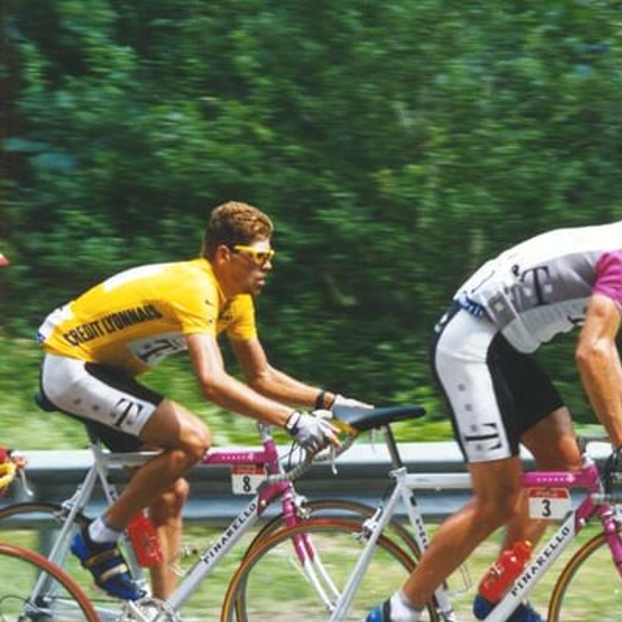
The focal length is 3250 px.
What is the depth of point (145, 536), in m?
11.953
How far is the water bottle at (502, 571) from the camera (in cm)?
1126.6
